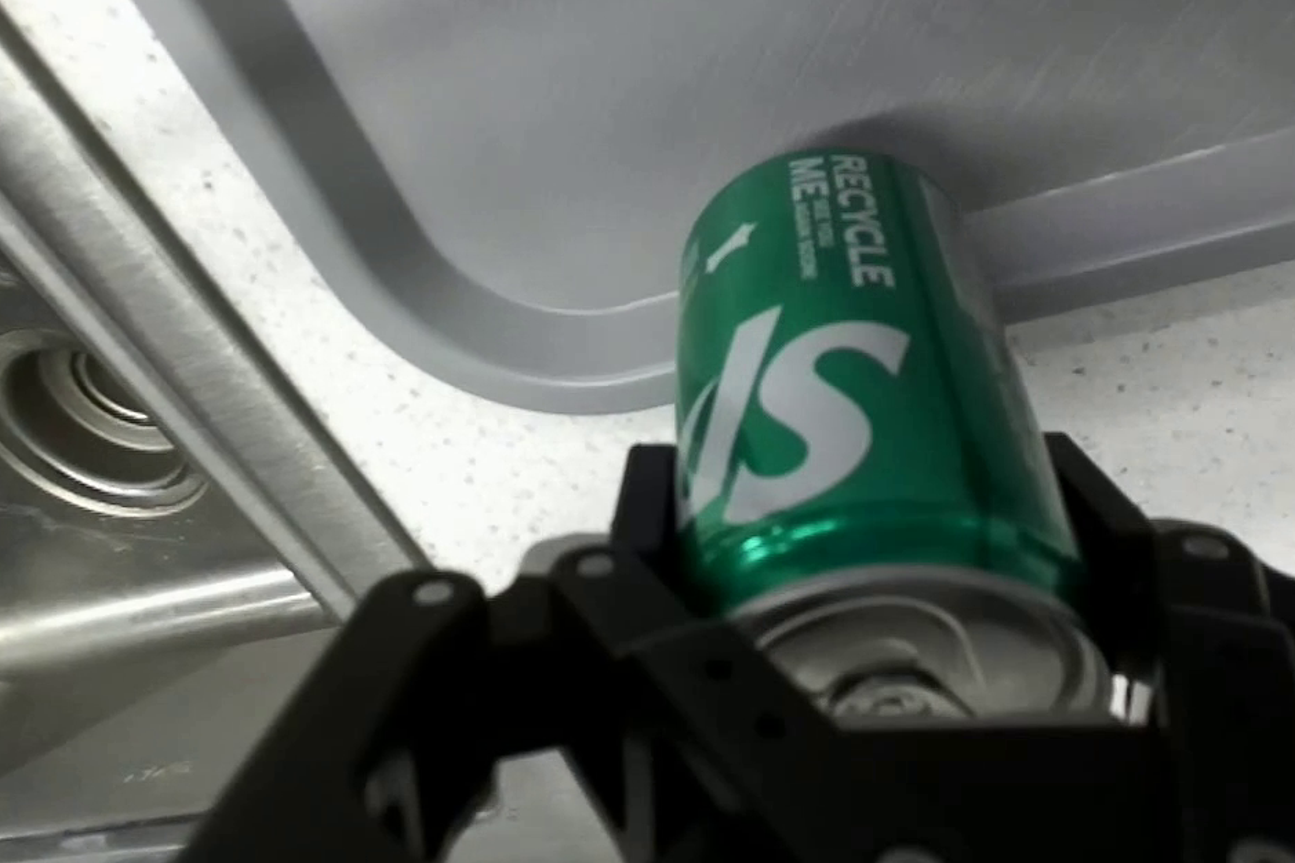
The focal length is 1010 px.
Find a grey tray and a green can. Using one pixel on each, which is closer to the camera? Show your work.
Grey tray: at (1207, 88), depth: about 19.4 cm
Green can: at (869, 488), depth: about 12.7 cm
Depths: 12.7 < 19.4
Closer to the camera: green can
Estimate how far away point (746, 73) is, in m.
0.200
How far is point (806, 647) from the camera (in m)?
0.127
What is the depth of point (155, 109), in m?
0.220
